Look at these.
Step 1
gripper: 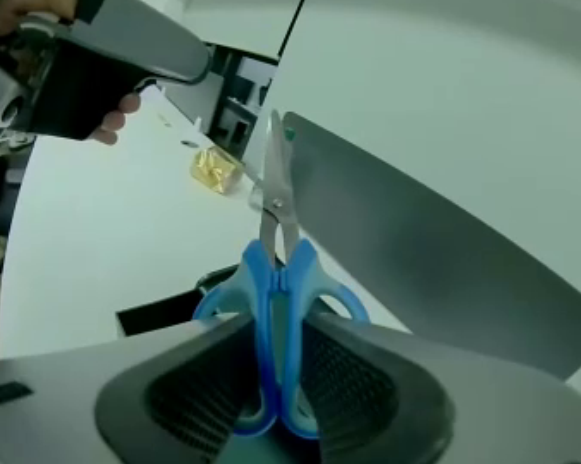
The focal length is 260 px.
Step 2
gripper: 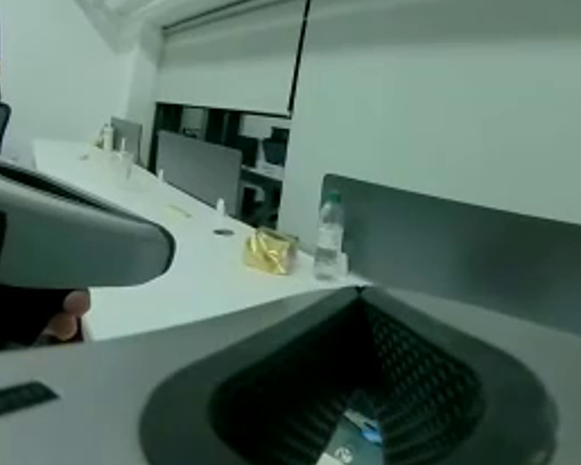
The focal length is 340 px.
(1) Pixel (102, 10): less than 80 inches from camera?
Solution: No.
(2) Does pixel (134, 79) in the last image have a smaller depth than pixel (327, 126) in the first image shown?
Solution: No.
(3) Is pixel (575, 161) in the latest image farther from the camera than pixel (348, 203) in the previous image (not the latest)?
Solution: Yes.
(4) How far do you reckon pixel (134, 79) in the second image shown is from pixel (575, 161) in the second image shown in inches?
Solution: 114.1 inches.
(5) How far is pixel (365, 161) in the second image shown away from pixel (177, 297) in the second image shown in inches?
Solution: 29.6 inches.
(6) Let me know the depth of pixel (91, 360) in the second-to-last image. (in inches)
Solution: 2.5 inches.
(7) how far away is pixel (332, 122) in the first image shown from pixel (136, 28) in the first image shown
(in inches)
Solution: 34.2 inches.
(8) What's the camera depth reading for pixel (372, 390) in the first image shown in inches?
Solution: 2.9 inches.
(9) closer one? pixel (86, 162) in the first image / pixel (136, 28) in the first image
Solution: Pixel (136, 28) in the first image.
